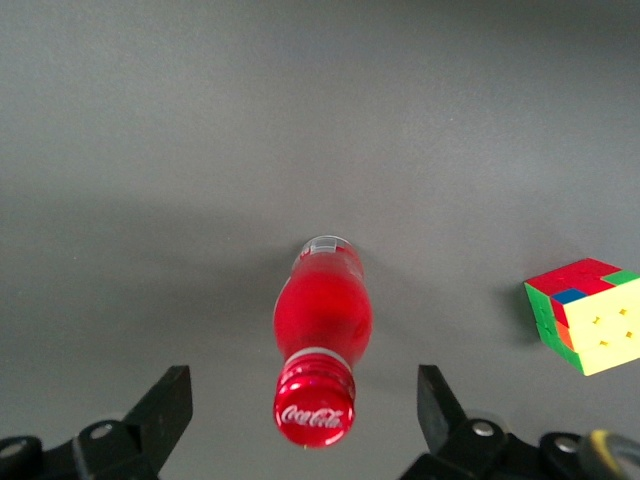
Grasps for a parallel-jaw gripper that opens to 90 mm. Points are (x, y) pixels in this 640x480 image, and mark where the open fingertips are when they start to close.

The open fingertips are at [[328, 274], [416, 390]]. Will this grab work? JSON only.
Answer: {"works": false, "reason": "slips"}

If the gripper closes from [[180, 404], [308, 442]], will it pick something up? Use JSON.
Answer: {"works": false, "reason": "misses"}

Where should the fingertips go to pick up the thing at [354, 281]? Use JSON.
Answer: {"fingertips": [[253, 349], [379, 353]]}

